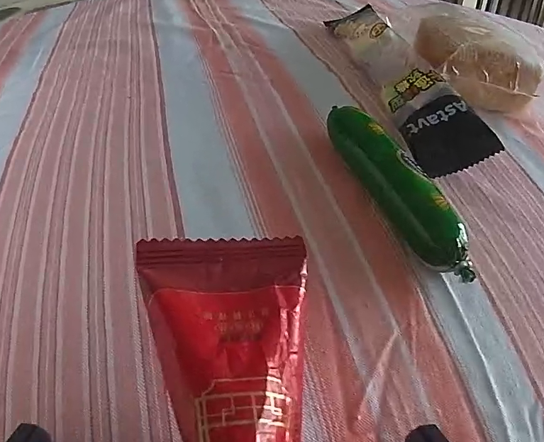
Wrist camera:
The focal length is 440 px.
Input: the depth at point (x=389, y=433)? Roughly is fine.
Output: about 4 inches
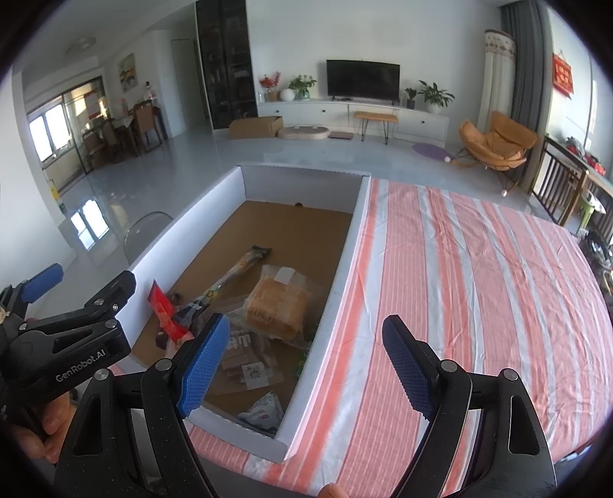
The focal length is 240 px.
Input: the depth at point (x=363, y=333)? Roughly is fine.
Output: about 11 inches
